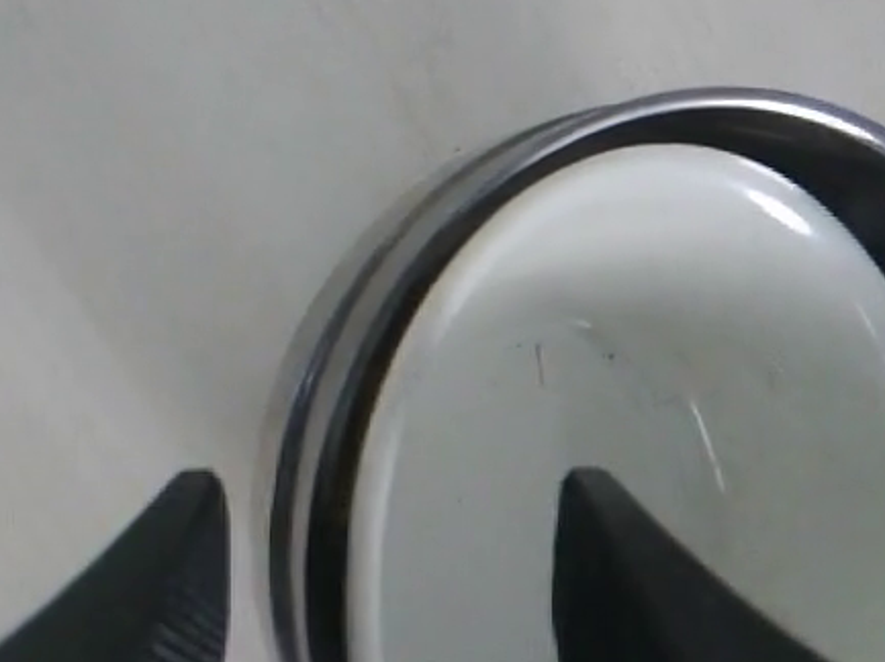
How far should you strafe to line up with the white bowl at x=675, y=438, in cm?
Answer: 5.8 cm right.
What is the projected distance from the fingertips to the white bowl at x=675, y=438 along the approach direction, in cm?
Answer: 8.3 cm.
